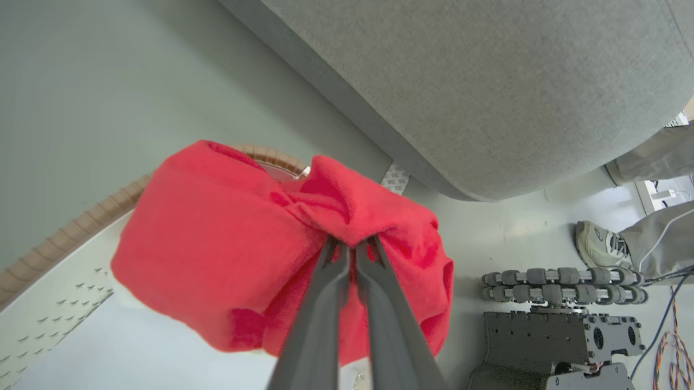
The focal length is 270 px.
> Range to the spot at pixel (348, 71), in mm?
Maybe 267mm.
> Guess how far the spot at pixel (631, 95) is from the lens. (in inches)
It's 8.0in away.
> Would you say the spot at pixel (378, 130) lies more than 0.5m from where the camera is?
No.
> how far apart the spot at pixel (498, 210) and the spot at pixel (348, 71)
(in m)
I'd say 0.393m.
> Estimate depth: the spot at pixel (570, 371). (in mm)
I'd say 267mm.
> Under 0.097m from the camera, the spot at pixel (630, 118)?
No.
